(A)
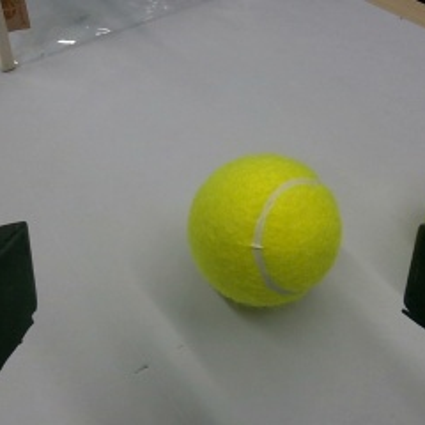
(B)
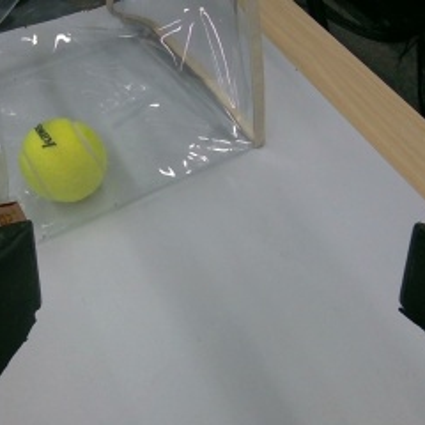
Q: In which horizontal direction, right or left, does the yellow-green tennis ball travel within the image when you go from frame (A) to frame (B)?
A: Left.
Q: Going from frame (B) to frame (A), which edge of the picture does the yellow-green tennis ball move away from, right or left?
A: Left.
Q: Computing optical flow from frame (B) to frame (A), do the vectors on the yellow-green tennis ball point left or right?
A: Right.
